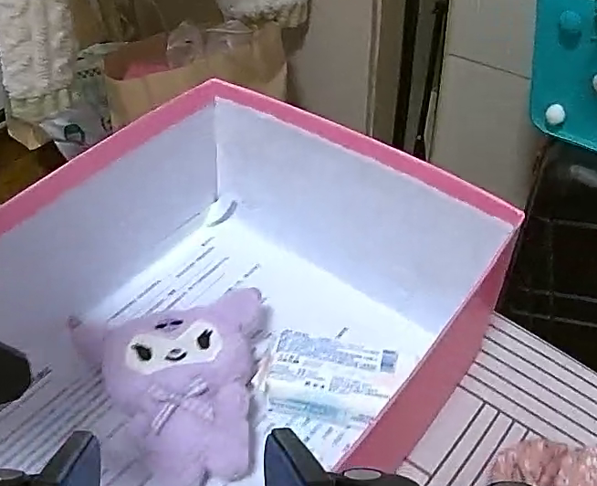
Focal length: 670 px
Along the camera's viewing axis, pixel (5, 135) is 159.3 cm out.
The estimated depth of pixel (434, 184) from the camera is 35.1 cm.
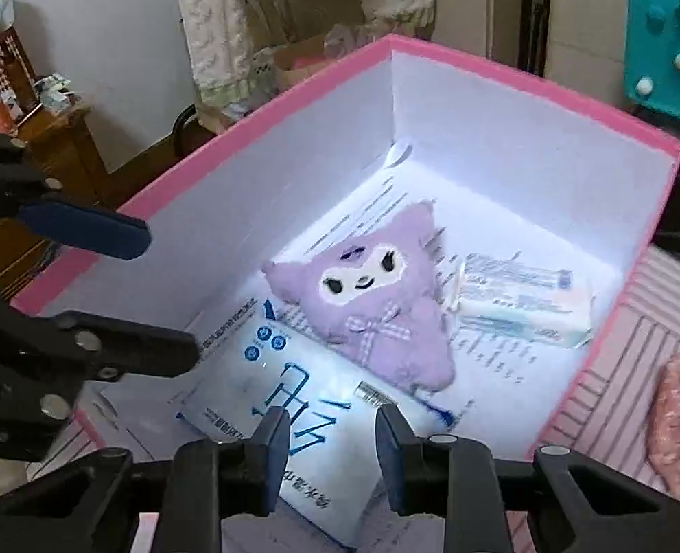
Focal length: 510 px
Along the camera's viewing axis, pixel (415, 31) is 112.6 cm out.
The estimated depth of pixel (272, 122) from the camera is 28.1 cm.
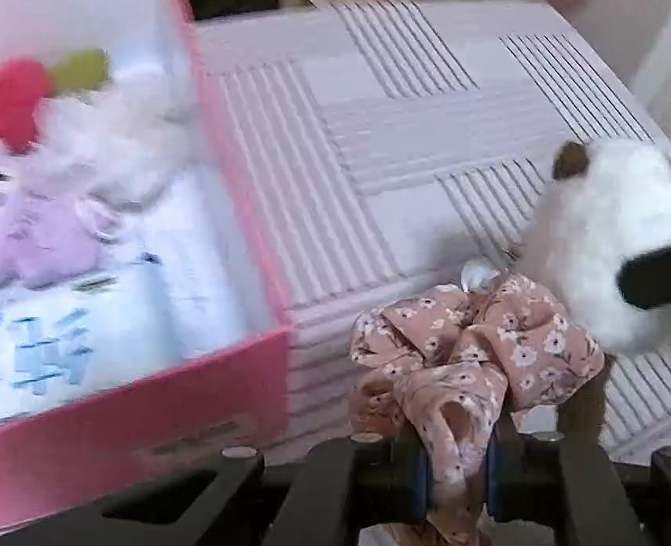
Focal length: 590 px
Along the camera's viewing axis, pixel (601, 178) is 19.8 cm out.
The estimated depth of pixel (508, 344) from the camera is 14.0 cm.
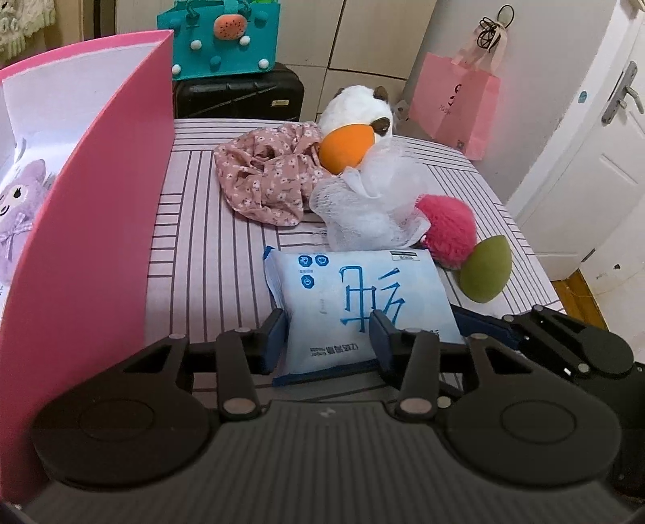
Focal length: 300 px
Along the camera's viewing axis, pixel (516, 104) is 61.3 cm out.
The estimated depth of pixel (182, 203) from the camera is 20.9 cm.
